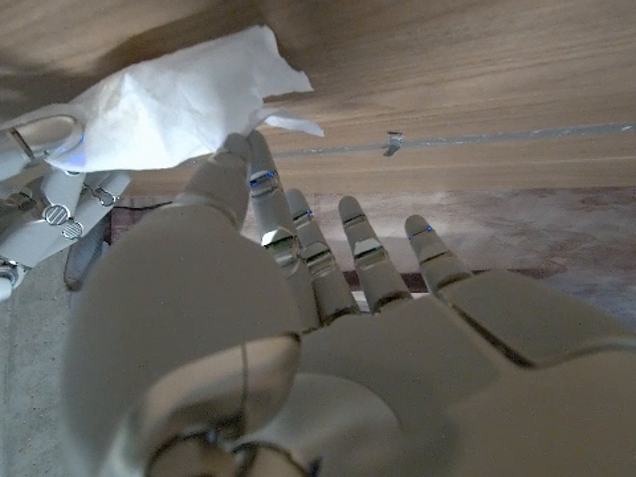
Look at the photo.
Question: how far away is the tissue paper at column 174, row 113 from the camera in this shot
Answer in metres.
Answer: 0.136 metres

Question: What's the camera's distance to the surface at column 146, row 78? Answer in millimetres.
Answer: 131 millimetres

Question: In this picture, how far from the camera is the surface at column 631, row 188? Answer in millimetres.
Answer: 465 millimetres

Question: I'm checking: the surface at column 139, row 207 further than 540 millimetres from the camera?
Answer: yes

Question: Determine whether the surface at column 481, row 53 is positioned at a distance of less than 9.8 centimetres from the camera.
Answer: no

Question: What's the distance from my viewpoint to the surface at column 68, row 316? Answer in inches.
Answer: 28.2 inches

